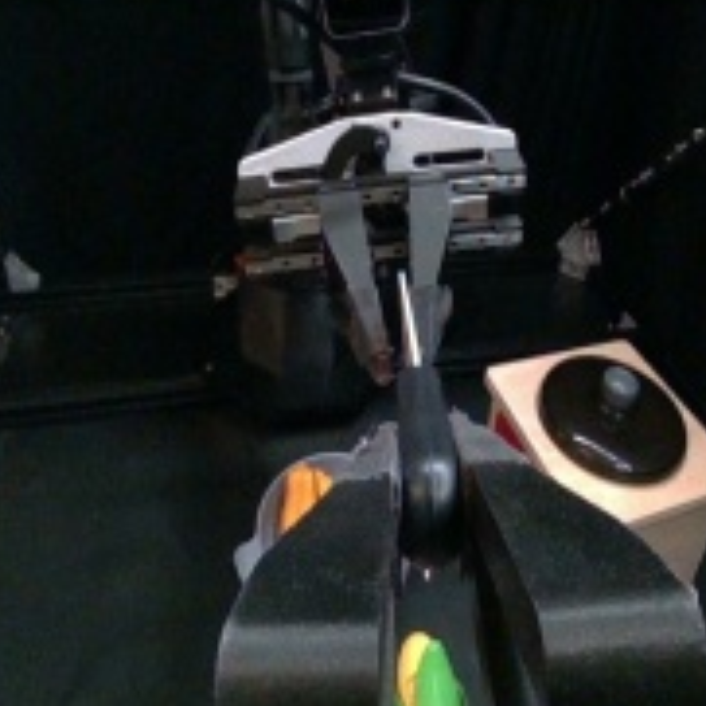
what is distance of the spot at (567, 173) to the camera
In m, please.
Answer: Approximately 0.87 m
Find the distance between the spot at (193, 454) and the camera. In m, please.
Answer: Approximately 0.60 m
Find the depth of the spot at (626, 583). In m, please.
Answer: Approximately 0.08 m
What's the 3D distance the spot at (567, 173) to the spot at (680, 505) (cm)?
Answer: Approximately 52 cm
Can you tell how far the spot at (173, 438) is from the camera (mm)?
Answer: Approximately 619 mm
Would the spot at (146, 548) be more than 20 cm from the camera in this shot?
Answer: Yes
